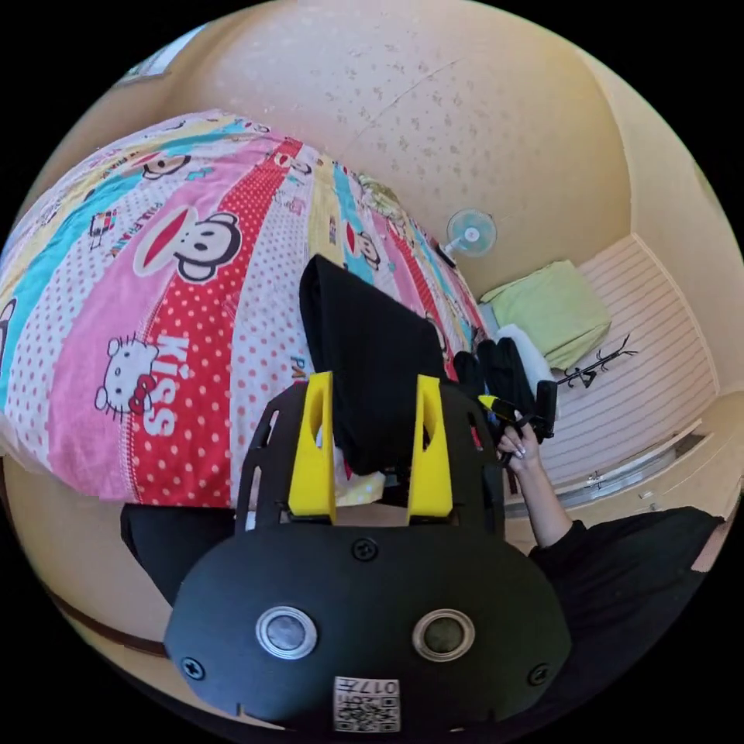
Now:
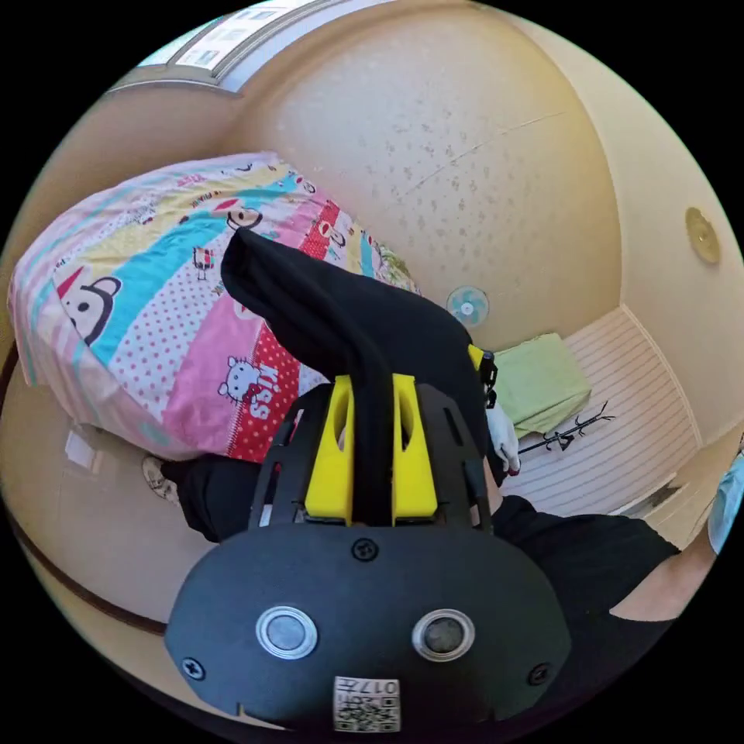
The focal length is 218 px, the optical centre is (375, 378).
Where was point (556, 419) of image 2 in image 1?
[577, 354]
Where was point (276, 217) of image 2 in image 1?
[211, 155]
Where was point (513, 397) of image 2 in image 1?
[530, 331]
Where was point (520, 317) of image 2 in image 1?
[530, 244]
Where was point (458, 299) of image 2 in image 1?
[460, 225]
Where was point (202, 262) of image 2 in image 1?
[100, 227]
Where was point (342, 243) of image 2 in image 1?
[307, 171]
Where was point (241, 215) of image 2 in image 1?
[161, 163]
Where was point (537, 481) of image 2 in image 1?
[561, 420]
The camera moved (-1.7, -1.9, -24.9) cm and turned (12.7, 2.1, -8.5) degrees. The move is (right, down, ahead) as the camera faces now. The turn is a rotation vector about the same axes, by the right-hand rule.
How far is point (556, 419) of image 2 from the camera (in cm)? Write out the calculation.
Same point in image 1: (577, 354)
Lens distortion: too large to triangulate
Depth ≈ 212.2 cm
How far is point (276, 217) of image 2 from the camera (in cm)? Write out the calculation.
Same point in image 1: (211, 155)
Lens distortion: too large to triangulate
Depth ≈ 71.3 cm
